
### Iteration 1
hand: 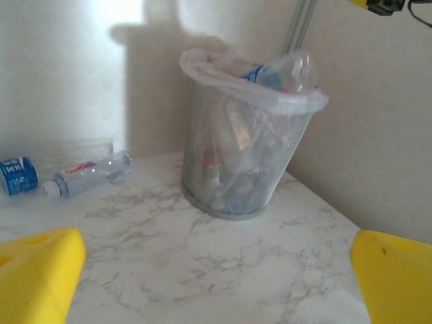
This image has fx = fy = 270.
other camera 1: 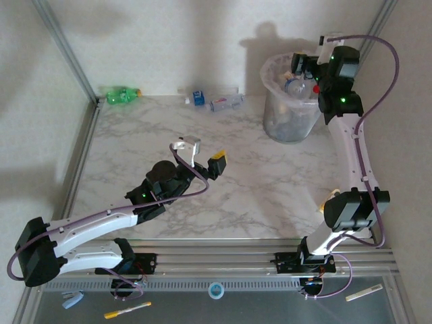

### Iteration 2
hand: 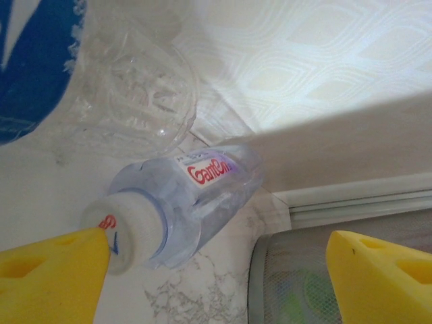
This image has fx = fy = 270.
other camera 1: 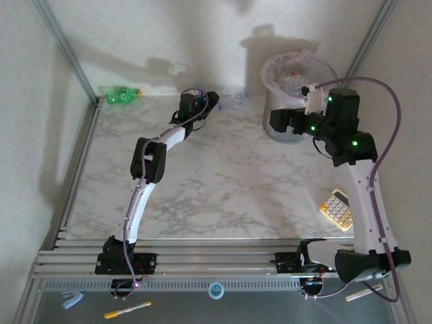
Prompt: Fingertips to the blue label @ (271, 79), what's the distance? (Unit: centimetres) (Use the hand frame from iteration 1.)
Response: 35.1cm.

